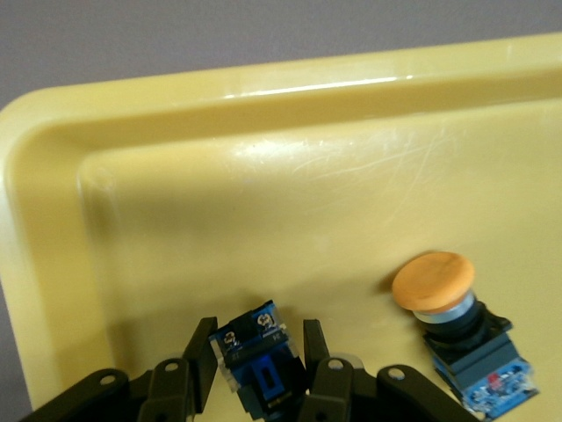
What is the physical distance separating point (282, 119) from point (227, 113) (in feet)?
0.08

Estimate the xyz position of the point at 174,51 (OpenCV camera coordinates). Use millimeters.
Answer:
(-50, -74, 155)

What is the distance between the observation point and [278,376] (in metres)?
0.13

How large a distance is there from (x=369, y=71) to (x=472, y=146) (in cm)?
7.3

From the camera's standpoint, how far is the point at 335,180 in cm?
17.0

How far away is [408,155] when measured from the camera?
0.17 m

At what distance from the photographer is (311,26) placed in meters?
0.16

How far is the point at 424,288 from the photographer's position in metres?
0.15

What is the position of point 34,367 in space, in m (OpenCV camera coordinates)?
(-0.108, 0.067, 0.147)

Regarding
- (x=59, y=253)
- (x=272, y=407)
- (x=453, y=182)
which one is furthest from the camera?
(x=453, y=182)

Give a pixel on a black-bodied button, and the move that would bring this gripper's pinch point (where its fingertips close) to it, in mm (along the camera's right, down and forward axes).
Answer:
(261, 356), offset (2, -4, -32)

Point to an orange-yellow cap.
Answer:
(447, 305)

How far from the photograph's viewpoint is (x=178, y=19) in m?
0.15

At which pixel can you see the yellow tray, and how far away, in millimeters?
(263,176), 167 millimeters

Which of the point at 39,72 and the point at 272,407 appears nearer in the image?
the point at 272,407

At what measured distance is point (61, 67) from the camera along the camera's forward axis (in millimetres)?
153

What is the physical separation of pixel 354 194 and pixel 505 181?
8.0 centimetres

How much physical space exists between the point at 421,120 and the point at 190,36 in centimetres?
11.7

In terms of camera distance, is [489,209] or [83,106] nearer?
[83,106]

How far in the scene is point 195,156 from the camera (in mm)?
163
